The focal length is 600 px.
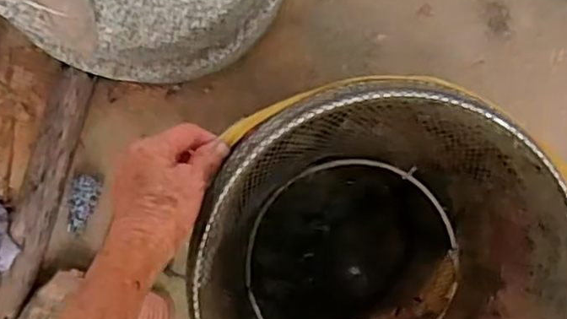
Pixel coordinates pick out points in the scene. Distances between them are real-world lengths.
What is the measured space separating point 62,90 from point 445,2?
481 millimetres

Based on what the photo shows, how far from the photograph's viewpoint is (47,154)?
75.2cm

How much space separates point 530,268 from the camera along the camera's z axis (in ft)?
1.718

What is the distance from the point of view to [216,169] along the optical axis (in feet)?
1.501

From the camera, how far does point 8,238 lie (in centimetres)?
77.3

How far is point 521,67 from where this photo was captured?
2.545ft

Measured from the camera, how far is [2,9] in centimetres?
56.7

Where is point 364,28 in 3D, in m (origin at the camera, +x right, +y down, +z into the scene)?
(0.106, -0.165, 0.779)

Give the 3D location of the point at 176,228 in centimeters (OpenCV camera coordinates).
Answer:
(-6.9, 4.6, 39.8)

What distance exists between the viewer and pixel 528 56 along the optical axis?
0.774 meters

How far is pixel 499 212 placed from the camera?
0.598 metres

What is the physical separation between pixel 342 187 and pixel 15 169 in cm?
42.5

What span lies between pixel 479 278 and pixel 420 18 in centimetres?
34.4

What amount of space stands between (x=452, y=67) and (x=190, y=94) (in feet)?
1.104

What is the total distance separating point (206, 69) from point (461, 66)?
32.7 centimetres

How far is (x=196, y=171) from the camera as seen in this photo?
1.397 feet

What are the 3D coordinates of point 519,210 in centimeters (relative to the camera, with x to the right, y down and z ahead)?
(22.2, 4.8, 54.3)

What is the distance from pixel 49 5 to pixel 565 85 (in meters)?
0.615

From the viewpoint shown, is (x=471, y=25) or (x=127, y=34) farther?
(x=471, y=25)
